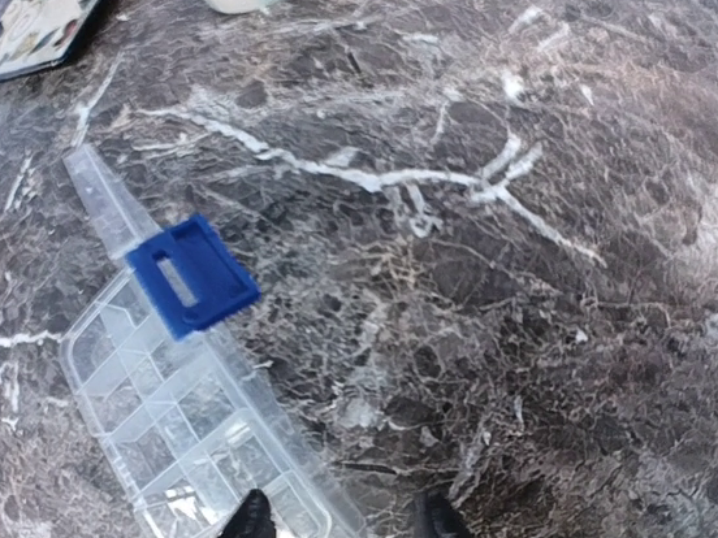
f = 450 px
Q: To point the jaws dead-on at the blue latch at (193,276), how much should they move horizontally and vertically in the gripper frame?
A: Left: 3.2 cm, up: 5.0 cm.
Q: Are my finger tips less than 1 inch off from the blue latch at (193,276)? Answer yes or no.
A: No.
